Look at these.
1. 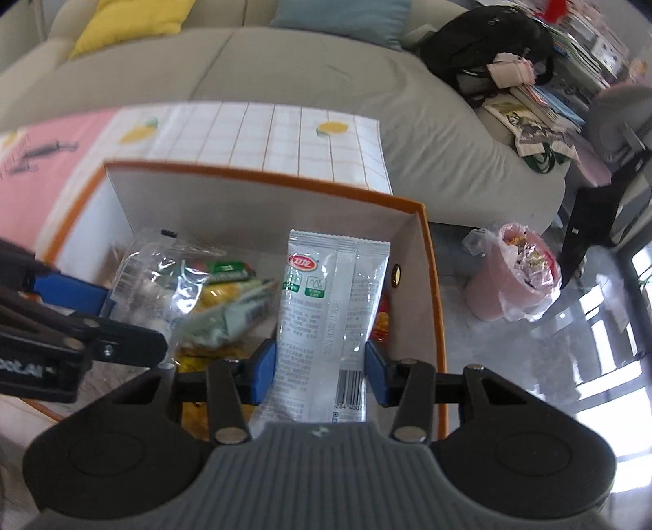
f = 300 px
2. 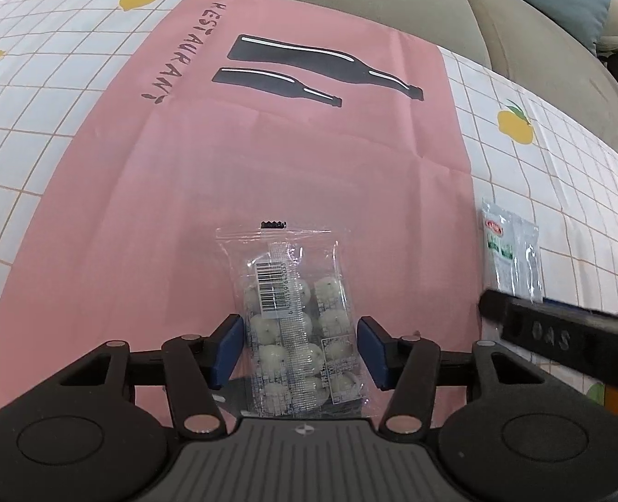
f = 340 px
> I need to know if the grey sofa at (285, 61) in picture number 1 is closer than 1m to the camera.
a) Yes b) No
a) Yes
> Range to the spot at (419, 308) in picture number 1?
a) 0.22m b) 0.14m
a) 0.22m
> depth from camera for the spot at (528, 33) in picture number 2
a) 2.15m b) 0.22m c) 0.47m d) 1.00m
c) 0.47m
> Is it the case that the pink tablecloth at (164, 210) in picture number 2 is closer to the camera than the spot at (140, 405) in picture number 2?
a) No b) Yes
a) No
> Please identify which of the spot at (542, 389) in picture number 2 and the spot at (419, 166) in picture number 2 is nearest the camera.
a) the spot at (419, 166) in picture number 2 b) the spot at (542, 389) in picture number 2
b) the spot at (542, 389) in picture number 2
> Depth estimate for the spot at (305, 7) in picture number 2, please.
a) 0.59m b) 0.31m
b) 0.31m
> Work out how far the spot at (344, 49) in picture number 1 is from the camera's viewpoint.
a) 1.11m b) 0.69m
b) 0.69m
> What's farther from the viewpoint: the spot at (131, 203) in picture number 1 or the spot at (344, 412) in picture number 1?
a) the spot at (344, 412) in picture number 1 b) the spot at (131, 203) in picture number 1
b) the spot at (131, 203) in picture number 1
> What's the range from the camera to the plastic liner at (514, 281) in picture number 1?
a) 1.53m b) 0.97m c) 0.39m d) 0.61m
d) 0.61m
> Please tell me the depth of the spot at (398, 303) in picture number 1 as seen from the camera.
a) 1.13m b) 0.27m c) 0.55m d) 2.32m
b) 0.27m
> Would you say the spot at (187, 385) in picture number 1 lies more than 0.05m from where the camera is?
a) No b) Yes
b) Yes
